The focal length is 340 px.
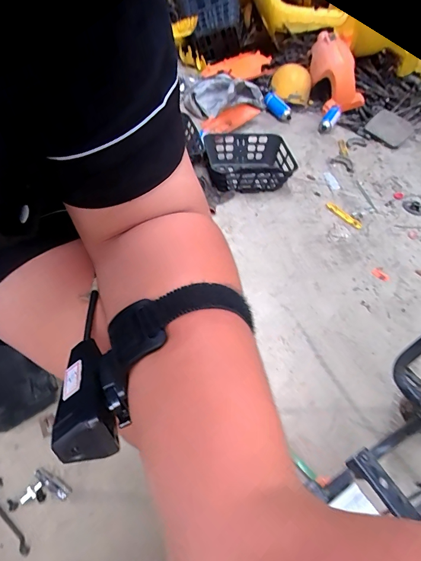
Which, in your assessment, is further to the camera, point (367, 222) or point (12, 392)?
point (367, 222)

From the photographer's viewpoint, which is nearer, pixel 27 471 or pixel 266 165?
pixel 27 471

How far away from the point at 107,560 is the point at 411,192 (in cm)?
143.9

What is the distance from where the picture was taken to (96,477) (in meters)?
0.665

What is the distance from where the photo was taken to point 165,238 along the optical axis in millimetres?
238

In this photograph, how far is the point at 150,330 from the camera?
0.591 ft

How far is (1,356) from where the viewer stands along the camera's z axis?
1.860ft

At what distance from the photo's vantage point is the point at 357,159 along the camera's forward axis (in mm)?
1373

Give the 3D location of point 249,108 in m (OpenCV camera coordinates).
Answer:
(0.167, -0.729, 1.453)

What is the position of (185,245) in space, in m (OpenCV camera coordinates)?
(-0.017, -0.024, 0.241)

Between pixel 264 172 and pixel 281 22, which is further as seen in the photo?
pixel 281 22

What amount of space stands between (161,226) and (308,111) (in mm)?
1559

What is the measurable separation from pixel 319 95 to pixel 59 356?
1.651 m

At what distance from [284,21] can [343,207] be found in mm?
1103

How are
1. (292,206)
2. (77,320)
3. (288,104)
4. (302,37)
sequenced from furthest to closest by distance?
(302,37), (288,104), (292,206), (77,320)

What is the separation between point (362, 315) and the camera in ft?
3.151

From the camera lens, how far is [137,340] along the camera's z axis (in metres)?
0.178

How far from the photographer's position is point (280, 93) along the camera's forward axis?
1.486 meters

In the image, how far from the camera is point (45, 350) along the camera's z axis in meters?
0.289

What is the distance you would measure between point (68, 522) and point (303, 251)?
35.28 inches

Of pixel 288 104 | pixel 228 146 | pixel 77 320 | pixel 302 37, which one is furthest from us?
pixel 302 37

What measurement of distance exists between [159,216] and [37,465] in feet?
2.117

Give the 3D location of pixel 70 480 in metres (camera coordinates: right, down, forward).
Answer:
(-0.267, 0.380, 0.654)
